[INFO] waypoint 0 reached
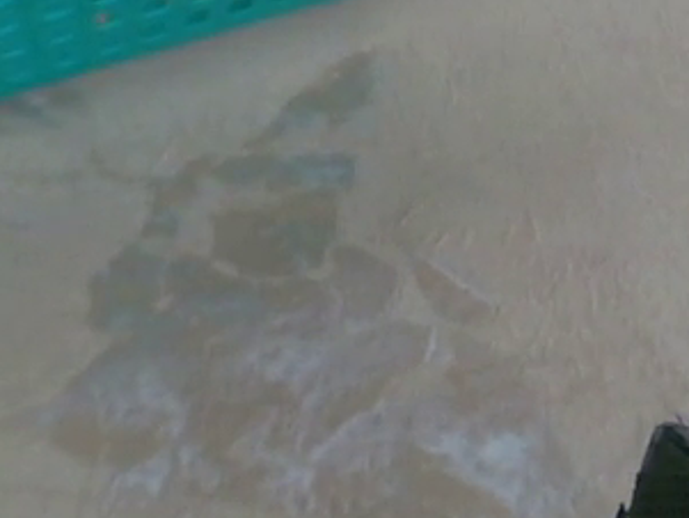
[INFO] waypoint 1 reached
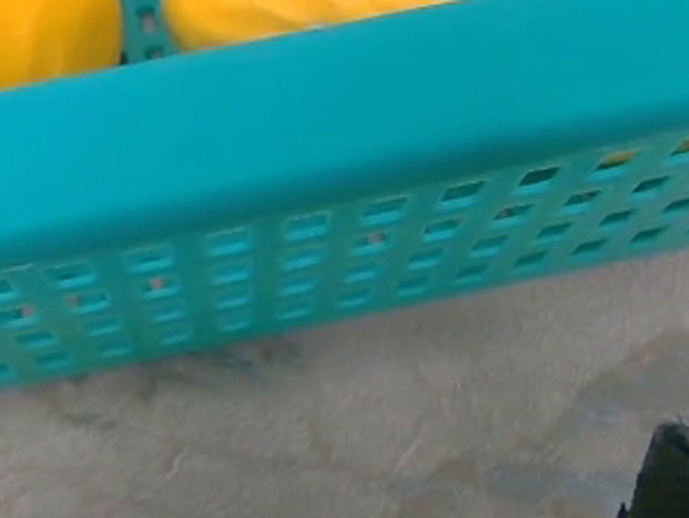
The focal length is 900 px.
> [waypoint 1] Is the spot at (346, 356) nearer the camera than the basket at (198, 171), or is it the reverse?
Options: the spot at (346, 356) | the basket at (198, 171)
the basket at (198, 171)
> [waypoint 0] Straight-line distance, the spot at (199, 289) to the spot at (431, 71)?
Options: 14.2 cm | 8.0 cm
8.0 cm
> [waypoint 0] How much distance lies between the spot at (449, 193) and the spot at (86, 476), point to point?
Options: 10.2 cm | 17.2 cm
10.2 cm
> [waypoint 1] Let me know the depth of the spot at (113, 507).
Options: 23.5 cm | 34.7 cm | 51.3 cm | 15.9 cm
15.9 cm
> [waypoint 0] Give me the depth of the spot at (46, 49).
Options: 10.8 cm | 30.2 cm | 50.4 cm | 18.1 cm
18.1 cm
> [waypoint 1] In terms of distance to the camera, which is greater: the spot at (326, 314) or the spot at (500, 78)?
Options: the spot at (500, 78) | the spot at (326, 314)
the spot at (326, 314)
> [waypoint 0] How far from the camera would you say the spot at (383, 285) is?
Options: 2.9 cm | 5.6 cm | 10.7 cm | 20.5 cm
20.5 cm
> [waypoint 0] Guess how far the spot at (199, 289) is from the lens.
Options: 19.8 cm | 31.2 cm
19.8 cm
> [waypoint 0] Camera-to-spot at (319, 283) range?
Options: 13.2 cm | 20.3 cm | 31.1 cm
20.3 cm
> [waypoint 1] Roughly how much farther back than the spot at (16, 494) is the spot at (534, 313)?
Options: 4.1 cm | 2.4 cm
2.4 cm
